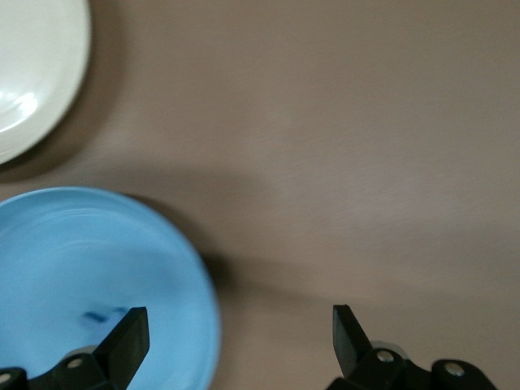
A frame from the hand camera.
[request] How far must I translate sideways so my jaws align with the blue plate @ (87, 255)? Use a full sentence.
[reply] To line the gripper up with the blue plate @ (87, 255), it needs to move 11.8 cm to the left.
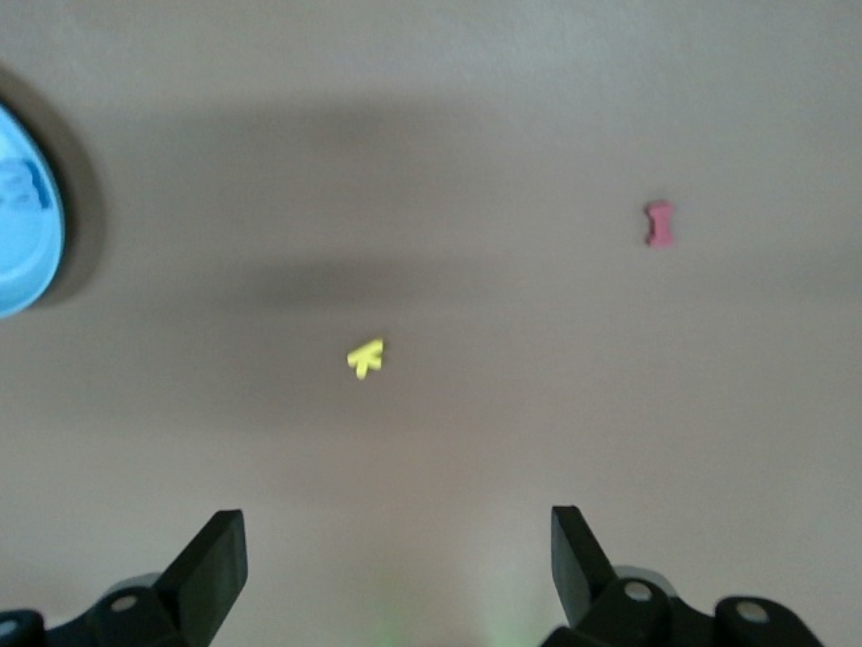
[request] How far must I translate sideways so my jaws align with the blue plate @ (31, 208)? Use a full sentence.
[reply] To line the gripper up with the blue plate @ (31, 208), it needs to move 29.3 cm to the left.
